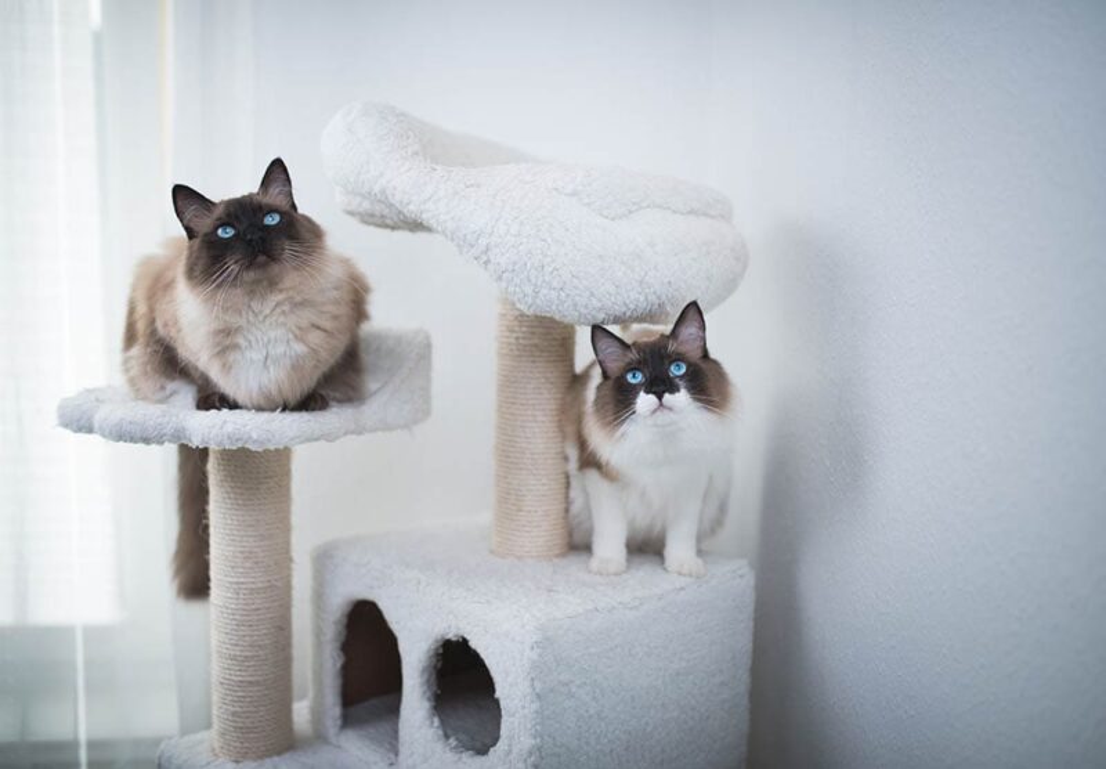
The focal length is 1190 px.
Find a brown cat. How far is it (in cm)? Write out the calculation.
Pixel: (239, 328)
Edges: (177, 589), (281, 162)
Apparent span = √((281 − 177)² + (589 − 162)²) = 439 px
Physical span ≈ 43.0 cm
Depth = focal length × physical span ÷ apparent span = 1190 × 43.0 ÷ 439 = 116.6 cm
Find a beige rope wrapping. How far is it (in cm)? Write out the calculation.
Pixel: (252, 600)
Edges: (249, 451), (252, 755)
Apparent span = √((252 − 249)² + (755 − 451)²) = 304 px
Physical span ≈ 31.7 cm
Depth = focal length × physical span ÷ apparent span = 1190 × 31.7 ÷ 304 = 124.1 cm
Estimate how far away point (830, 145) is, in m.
1.260
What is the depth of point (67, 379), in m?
1.347
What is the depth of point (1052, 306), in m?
0.998
